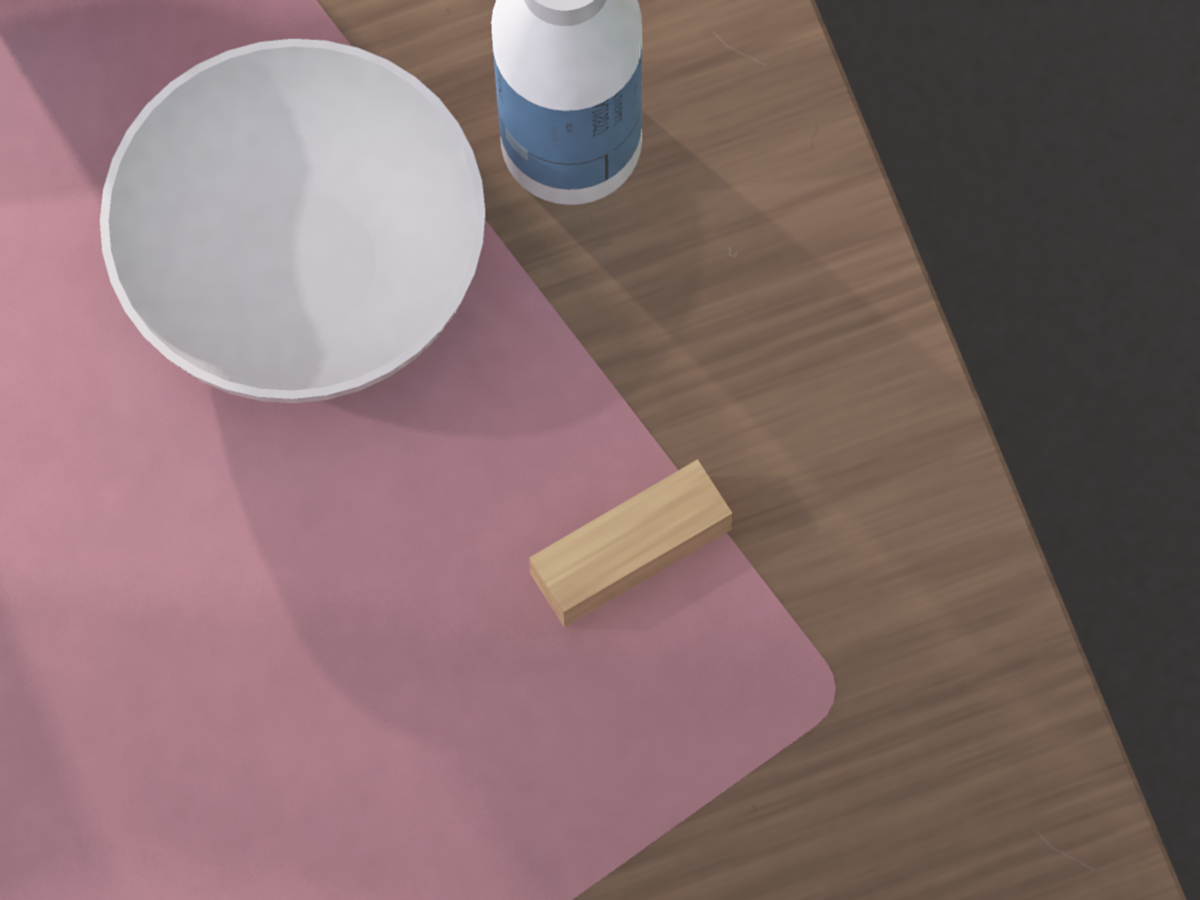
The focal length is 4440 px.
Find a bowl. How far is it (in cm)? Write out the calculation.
Position in the image: (292, 220)
Opposite edges: (161, 351), (425, 87)
Span in pixels = √((425 - 161)² + (351 - 87)²) = 373 px
Physical span ≈ 13.4 cm
Depth = focal length · physical span / span in pixels = 4440 · 13.4 / 373 = 159.5 cm
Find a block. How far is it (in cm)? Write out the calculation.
Position in the image: (630, 543)
Opposite edges: (543, 594), (718, 492)
Span in pixels = √((718 - 543)² + (594 - 492)²) = 203 px
Physical span ≈ 7.1 cm
Depth = focal length · physical span / span in pixels = 4440 · 7.1 / 203 = 155.3 cm
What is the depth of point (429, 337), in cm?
154.3
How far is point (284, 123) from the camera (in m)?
1.60
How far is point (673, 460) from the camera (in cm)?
158.3
